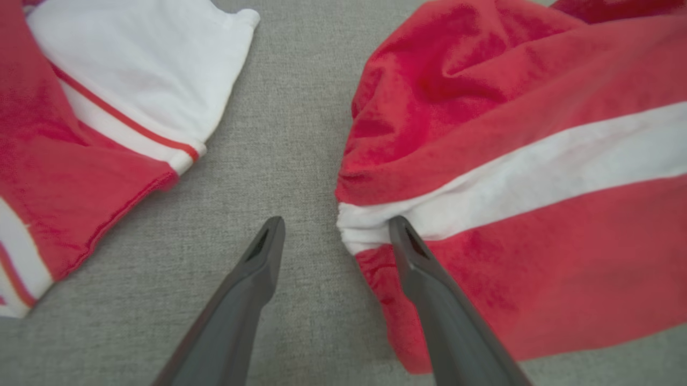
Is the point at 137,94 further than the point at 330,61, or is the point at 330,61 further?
the point at 330,61

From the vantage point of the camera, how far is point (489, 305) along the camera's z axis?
9.7 centimetres

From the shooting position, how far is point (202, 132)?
12.3cm

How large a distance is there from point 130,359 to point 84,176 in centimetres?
7.5

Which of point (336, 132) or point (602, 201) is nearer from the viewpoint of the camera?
point (602, 201)

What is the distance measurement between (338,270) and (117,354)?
90 mm

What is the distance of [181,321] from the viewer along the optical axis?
0.103 metres

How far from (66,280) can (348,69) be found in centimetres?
17.8

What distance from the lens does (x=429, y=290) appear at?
0.234ft

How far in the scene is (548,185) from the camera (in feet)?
0.341

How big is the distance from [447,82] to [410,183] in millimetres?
43

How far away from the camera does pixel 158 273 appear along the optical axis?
10.8 cm

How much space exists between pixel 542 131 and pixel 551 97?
13mm

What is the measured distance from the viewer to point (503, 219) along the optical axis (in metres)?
0.107

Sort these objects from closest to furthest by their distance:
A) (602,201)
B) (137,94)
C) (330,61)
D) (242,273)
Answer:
(242,273)
(602,201)
(137,94)
(330,61)

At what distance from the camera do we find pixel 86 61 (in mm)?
111

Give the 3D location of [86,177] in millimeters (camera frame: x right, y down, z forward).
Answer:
(-105, -4, 104)

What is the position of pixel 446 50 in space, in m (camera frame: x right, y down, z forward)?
(0.041, -0.055, 0.104)

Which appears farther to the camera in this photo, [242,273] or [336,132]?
[336,132]

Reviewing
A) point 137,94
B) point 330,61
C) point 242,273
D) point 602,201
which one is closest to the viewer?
point 242,273

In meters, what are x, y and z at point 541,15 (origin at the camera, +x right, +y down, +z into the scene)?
(0.080, -0.071, 0.104)

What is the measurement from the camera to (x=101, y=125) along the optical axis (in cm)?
11.6

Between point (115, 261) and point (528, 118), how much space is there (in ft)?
0.572
